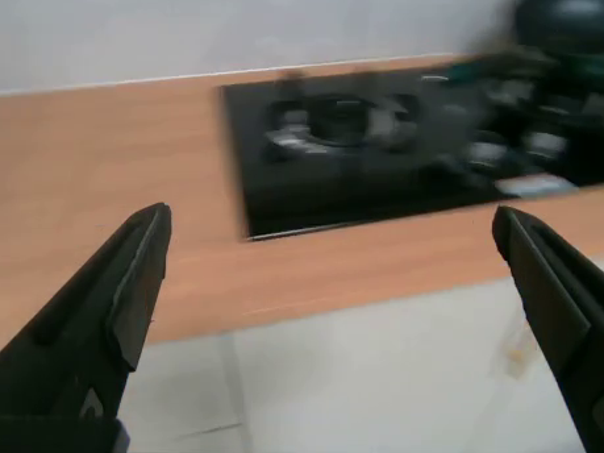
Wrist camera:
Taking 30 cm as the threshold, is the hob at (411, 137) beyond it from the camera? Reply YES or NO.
YES
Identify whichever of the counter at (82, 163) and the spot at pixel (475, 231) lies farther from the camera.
My answer is the counter at (82, 163).
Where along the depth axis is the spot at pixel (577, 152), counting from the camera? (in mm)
Roughly 565 mm from the viewpoint.
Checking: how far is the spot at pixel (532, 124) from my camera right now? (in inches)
Its depth is about 24.1 in.
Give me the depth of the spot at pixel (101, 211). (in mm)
It's 453 mm away.
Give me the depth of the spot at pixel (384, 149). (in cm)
Somewhere near 55.8 cm.
